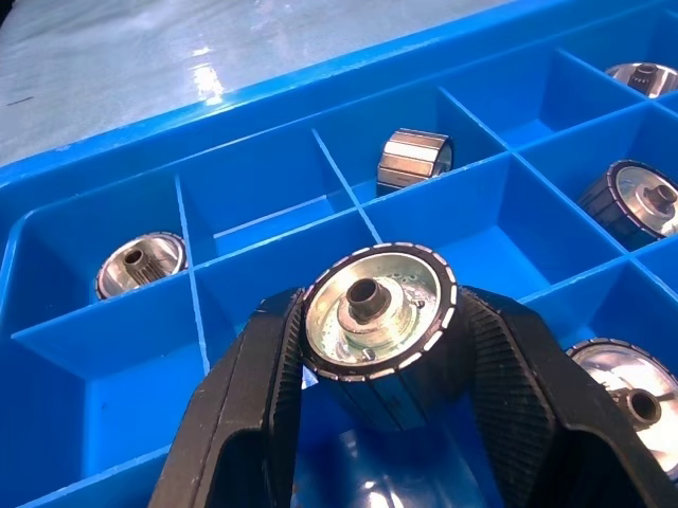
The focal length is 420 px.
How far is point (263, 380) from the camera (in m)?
0.065
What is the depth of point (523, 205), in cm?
14.4
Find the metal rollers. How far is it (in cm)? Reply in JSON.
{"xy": [373, 310], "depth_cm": 8.2}
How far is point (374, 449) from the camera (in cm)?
11.8
